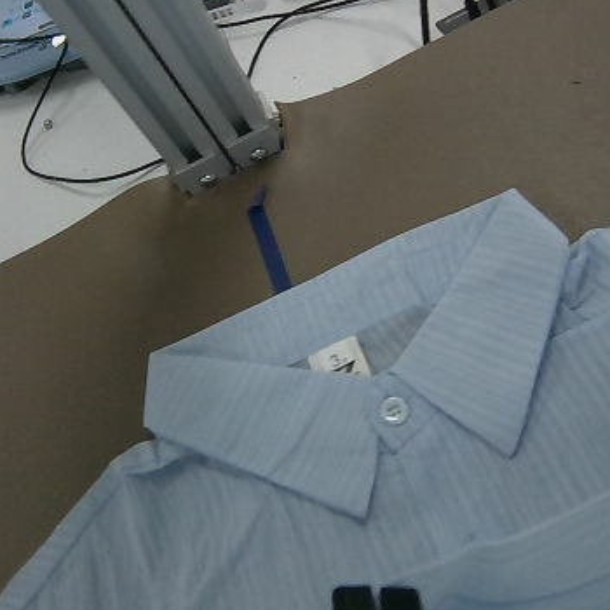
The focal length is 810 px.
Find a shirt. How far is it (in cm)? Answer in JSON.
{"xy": [546, 372], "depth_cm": 34.3}
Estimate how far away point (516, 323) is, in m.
0.36
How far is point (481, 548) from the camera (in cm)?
30.5
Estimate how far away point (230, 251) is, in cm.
44.3
